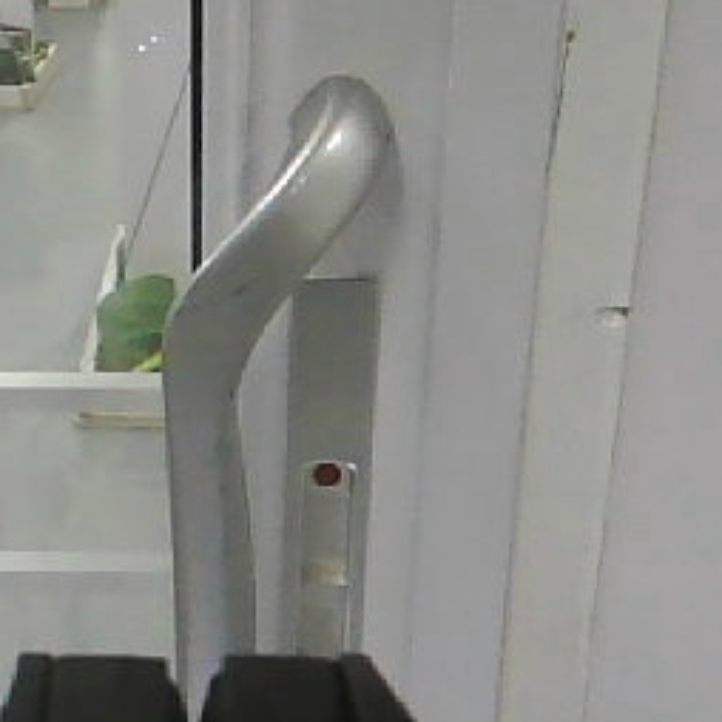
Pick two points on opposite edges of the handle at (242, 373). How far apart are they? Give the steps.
True size ~ 16.5 cm
Opposite edges: (173, 618), (327, 79)
Apparent size = sqrt((327 - 173)**2 + (618 - 79)**2) = 561 px
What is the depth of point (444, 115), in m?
0.412
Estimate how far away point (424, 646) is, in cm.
49.1
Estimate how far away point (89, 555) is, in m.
0.488
